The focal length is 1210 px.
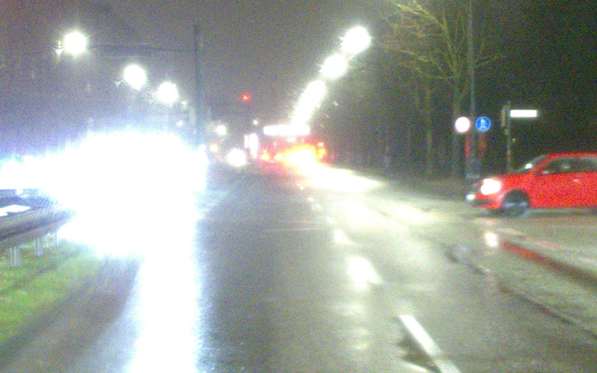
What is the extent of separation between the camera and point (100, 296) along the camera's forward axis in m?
12.8

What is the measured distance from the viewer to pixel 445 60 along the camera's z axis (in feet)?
187

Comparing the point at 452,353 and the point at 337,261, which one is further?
the point at 337,261

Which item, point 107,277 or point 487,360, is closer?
point 487,360

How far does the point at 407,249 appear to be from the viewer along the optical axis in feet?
61.9

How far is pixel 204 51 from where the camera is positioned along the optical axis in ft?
149

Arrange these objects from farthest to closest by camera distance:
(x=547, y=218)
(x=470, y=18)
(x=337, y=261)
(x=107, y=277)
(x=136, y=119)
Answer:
(x=470, y=18) → (x=136, y=119) → (x=547, y=218) → (x=337, y=261) → (x=107, y=277)

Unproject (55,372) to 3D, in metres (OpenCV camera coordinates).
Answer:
(-1.75, 1.33, 8.70)

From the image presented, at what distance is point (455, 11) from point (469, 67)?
4805mm

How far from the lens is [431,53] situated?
5699cm

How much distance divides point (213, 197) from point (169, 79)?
4386mm

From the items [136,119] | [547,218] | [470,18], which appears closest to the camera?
[547,218]

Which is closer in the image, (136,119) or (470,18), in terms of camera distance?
(136,119)

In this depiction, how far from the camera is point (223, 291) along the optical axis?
13.7 metres

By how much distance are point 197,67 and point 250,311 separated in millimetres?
30752

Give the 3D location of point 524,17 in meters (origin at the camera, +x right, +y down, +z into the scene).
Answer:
(10.34, -7.67, 55.11)

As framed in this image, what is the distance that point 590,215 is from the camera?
90.8 feet

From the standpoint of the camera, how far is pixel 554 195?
1090 inches

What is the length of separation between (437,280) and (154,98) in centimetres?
2835

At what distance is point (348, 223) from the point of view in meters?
25.2

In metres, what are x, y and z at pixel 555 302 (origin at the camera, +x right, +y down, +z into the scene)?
(2.75, 1.23, 12.90)

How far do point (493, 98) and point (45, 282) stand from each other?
42.1m

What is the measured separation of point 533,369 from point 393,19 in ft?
166
